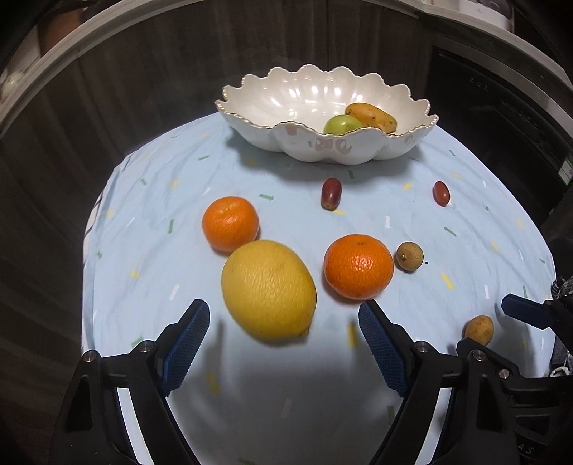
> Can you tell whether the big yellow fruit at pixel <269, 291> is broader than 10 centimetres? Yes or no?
No.
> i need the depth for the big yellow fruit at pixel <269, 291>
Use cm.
The big yellow fruit at pixel <269, 291> has a depth from the camera of 10.7 centimetres.
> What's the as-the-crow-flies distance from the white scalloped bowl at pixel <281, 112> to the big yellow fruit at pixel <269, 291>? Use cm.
As the crow flies, the white scalloped bowl at pixel <281, 112> to the big yellow fruit at pixel <269, 291> is 30.4 centimetres.
